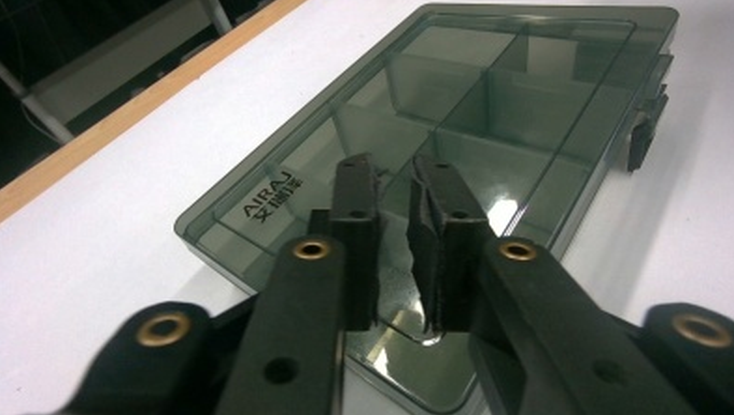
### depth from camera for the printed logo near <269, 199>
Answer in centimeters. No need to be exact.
17

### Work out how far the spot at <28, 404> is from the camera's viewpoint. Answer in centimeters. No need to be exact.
18

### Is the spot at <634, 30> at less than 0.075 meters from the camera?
No.

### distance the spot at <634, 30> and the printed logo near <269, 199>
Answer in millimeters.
172

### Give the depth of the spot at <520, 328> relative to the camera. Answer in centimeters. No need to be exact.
6

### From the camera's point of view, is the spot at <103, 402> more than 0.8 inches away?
Yes.

